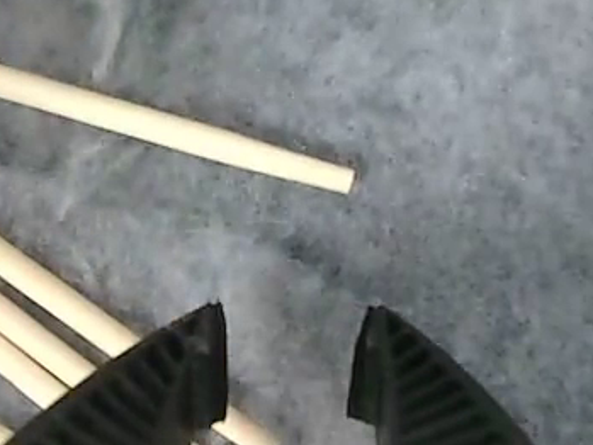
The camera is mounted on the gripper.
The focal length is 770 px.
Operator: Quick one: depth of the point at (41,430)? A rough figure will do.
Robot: The camera is 10 cm from the point at (41,430).
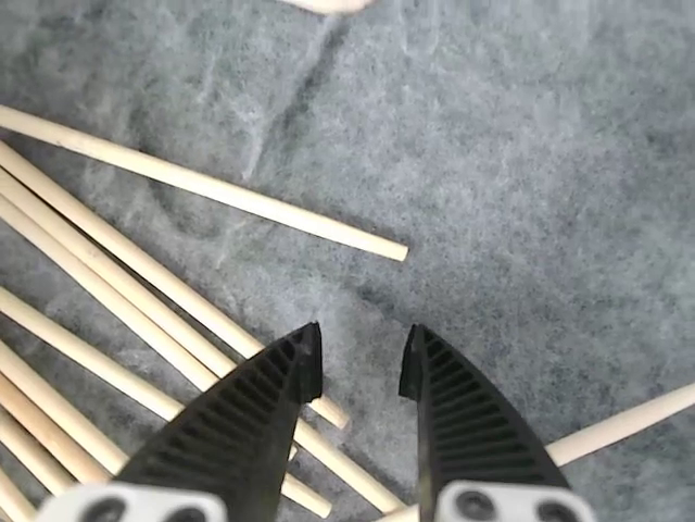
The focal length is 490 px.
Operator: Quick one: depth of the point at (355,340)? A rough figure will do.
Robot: The camera is 14 cm from the point at (355,340).
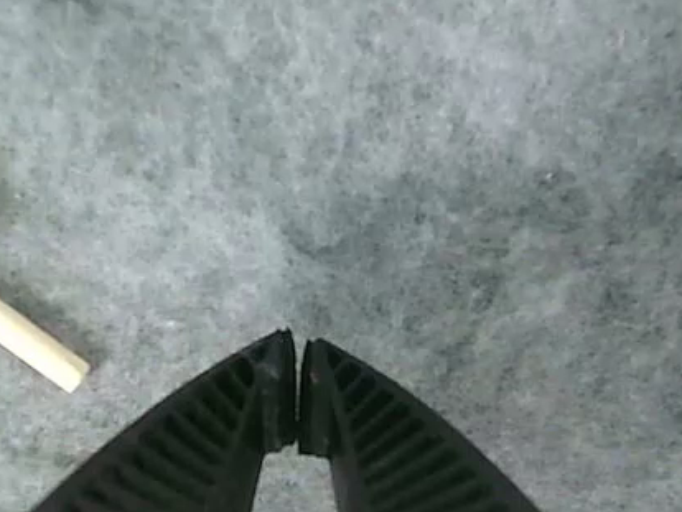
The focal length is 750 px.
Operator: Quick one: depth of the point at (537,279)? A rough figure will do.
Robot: The camera is 13 cm from the point at (537,279).
